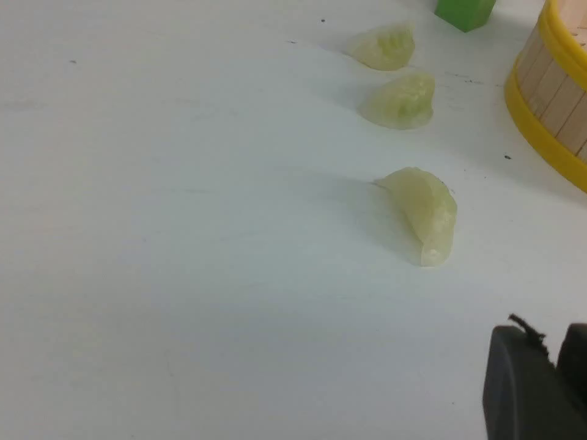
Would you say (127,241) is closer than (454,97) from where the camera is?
Yes

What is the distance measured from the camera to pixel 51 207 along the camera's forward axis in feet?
0.82

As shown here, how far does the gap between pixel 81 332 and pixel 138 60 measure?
18.8 centimetres

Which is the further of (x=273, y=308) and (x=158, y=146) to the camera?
(x=158, y=146)

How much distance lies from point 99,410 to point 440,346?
5.42 inches

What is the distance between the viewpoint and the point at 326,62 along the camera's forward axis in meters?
0.38

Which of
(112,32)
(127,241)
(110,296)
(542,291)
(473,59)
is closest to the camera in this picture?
(110,296)

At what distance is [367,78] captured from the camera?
379 millimetres

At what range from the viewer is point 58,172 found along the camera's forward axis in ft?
0.87

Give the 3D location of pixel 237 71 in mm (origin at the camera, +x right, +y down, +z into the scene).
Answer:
(-35, -94, 354)

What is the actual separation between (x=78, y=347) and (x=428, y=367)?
138mm

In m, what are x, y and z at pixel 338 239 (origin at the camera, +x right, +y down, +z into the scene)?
(0.022, 0.009, 0.270)

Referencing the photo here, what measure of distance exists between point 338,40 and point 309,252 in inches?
8.26

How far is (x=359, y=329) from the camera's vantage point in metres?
0.24

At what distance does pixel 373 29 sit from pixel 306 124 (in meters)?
0.15

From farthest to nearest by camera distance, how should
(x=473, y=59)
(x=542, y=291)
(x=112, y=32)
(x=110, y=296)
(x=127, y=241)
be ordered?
1. (x=473, y=59)
2. (x=112, y=32)
3. (x=542, y=291)
4. (x=127, y=241)
5. (x=110, y=296)

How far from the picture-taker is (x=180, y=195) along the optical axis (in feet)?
0.89

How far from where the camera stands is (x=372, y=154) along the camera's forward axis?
322 millimetres

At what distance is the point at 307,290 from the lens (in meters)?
0.24

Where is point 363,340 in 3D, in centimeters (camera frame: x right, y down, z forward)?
(3.0, 5.1, 23.3)

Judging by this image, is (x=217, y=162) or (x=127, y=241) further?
(x=217, y=162)

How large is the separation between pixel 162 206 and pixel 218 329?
0.234 ft

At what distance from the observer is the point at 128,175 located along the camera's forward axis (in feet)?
0.90
